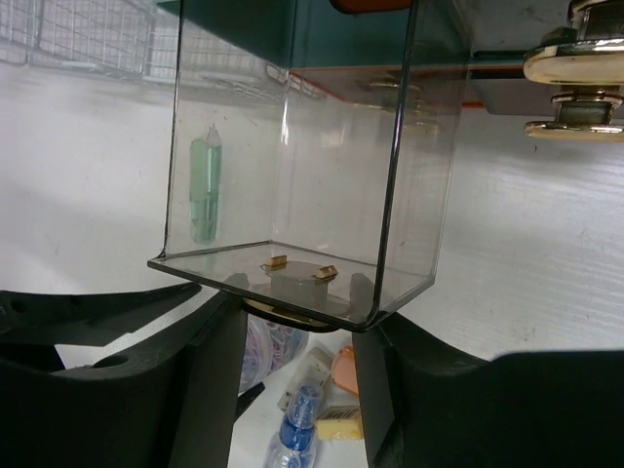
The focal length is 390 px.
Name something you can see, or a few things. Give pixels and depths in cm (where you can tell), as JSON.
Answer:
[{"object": "clear plastic box", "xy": [302, 146]}, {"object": "brass knobs", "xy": [575, 64], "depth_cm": 8.9}]

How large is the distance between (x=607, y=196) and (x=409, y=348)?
162 millimetres

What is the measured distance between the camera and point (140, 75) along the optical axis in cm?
34.2

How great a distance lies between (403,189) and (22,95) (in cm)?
53.2

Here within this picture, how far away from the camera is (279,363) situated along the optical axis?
25.3cm

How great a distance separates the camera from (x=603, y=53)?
3.31 inches

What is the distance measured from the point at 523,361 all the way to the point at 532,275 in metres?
0.19

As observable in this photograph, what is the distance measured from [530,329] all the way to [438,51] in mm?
160

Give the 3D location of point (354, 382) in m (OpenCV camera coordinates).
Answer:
(0.026, 0.092, 0.243)

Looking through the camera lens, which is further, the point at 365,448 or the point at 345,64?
the point at 345,64

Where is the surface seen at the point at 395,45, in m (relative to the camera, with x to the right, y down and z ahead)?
(0.032, -0.074, 0.148)

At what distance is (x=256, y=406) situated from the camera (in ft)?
0.99

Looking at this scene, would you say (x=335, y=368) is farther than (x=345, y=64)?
Yes

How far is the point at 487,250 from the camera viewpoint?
0.687ft

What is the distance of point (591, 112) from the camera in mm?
143

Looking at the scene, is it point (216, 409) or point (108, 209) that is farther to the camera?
point (108, 209)

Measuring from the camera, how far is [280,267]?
0.488 ft

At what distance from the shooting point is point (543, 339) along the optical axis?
19.9cm
